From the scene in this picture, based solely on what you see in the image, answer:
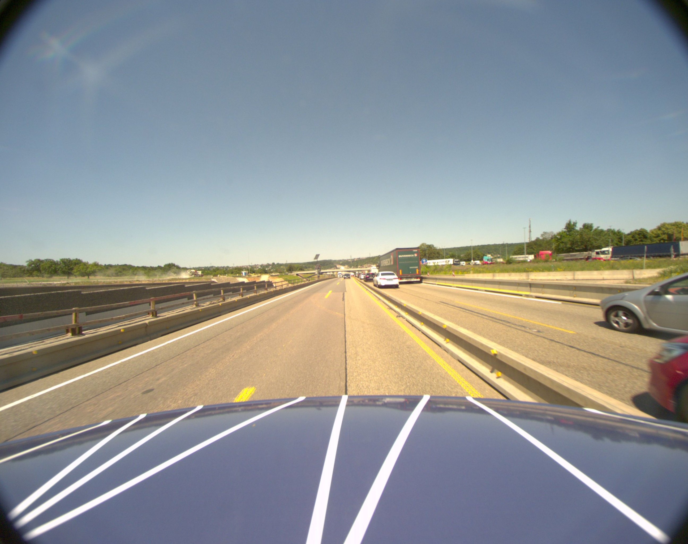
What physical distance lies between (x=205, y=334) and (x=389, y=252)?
25407 mm

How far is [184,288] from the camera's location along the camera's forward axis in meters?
51.5

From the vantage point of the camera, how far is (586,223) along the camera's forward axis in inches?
3004

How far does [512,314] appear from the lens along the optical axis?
8468mm

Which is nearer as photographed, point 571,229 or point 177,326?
point 177,326

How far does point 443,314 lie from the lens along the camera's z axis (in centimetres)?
892

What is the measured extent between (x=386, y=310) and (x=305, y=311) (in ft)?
11.5

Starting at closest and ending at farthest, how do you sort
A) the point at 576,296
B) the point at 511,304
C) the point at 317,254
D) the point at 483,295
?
1. the point at 576,296
2. the point at 511,304
3. the point at 483,295
4. the point at 317,254

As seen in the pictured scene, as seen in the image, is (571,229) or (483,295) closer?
(483,295)

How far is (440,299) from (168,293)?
52.2 m

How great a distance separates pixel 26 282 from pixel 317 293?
95753 mm

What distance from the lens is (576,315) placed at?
7652 mm

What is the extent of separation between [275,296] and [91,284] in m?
97.7

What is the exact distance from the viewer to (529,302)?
1077cm

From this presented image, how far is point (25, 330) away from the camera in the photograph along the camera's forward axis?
2600 cm

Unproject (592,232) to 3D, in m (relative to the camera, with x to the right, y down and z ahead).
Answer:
(65.05, -11.05, 63.61)

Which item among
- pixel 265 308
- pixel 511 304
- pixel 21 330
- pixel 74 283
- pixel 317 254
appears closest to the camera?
pixel 511 304

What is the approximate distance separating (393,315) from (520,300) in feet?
23.2

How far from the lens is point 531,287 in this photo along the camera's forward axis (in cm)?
1159

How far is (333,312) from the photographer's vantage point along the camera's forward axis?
32.7 ft

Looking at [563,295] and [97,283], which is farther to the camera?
[97,283]

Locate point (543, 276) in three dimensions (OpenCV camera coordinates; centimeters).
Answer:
(2032, 19, 2482)

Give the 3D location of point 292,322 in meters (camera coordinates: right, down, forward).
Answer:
(-1.83, 1.63, 8.36)
